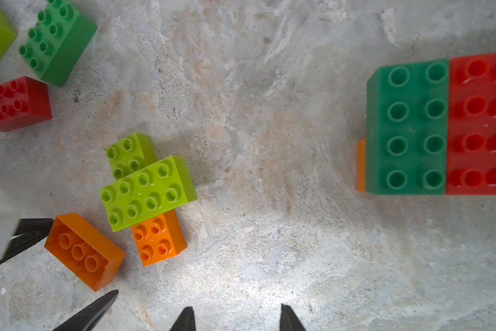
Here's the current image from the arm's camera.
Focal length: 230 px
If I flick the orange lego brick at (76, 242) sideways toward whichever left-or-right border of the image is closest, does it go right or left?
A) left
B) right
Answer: A
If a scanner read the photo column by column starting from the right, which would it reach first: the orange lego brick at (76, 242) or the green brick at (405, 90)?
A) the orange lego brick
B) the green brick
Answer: B
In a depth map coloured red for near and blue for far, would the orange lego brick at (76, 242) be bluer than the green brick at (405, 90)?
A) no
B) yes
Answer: B
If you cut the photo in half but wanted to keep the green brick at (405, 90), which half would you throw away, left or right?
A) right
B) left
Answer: B
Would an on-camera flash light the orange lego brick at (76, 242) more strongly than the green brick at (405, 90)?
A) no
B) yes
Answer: A
